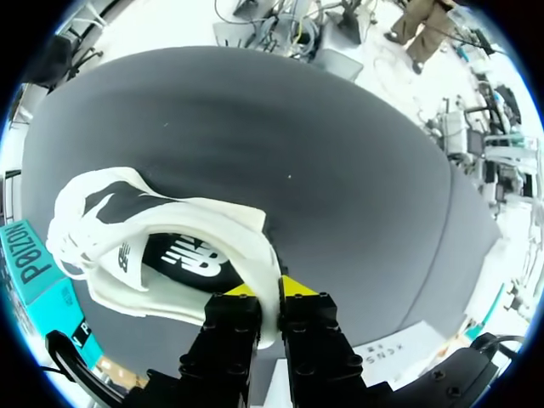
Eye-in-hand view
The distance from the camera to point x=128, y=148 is 15.0 cm.
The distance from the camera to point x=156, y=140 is 15.4 cm.
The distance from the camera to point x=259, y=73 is 15.6 cm.
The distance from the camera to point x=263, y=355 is 21.0 cm.
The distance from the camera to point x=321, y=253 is 19.1 cm.
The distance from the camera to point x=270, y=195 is 17.6 cm.
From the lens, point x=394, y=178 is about 19.0 cm away.
